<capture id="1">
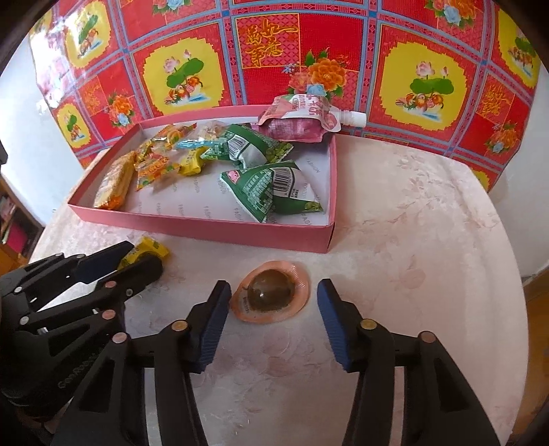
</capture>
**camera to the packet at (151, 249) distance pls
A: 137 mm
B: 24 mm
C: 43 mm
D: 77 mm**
A

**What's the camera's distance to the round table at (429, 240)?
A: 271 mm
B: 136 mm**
B

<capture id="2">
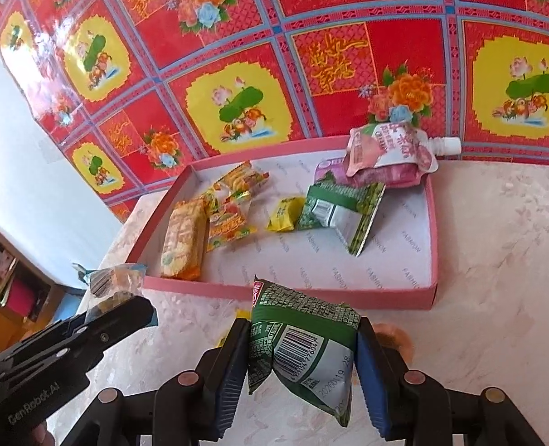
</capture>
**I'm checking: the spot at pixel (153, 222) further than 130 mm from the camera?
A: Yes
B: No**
A

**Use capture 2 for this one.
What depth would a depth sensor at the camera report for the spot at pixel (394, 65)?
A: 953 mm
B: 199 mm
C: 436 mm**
B

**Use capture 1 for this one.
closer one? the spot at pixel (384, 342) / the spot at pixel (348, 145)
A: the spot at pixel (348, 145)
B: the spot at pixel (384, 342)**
B

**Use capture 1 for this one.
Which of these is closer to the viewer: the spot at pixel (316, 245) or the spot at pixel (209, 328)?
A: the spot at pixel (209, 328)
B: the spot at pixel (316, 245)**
A

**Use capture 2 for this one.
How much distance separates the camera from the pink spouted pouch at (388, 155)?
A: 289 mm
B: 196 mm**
B

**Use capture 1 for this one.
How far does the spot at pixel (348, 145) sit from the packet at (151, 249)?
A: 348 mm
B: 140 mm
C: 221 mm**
C

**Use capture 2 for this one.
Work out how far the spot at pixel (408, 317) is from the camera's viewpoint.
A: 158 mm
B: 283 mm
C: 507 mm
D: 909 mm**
A

